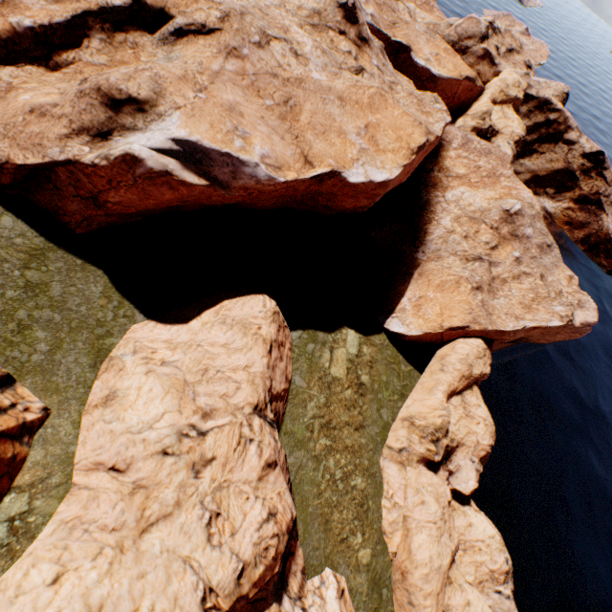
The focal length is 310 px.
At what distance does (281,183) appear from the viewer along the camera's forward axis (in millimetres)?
17516

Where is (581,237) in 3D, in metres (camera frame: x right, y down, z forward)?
(47.47, -11.77, 52.66)

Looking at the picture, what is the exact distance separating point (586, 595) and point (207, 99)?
4566cm

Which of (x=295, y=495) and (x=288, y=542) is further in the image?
(x=295, y=495)

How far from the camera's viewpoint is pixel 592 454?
32.5m

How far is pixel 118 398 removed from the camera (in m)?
13.2

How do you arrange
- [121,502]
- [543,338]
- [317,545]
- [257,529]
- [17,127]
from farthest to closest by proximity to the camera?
[543,338]
[317,545]
[17,127]
[257,529]
[121,502]

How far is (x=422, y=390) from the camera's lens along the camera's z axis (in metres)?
24.2

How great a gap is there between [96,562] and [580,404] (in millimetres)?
46156

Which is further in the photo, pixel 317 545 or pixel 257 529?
pixel 317 545

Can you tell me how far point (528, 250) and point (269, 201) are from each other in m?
28.3

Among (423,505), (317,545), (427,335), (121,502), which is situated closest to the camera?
(121,502)

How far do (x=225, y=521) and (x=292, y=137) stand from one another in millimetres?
21230

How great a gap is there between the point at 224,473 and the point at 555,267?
3790 cm

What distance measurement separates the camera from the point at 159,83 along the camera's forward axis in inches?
599

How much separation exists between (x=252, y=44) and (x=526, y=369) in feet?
132

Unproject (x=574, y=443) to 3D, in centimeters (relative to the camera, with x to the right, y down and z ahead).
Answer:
(2827, 1446, 3225)

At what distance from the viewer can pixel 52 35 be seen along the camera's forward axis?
1634cm

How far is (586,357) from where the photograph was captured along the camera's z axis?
39844mm

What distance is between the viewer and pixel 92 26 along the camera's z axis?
1716 cm

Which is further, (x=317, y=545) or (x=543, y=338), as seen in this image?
(x=543, y=338)

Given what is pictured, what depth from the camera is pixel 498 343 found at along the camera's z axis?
34.7 meters

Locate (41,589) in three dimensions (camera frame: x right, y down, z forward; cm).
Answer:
(-820, 880, 949)
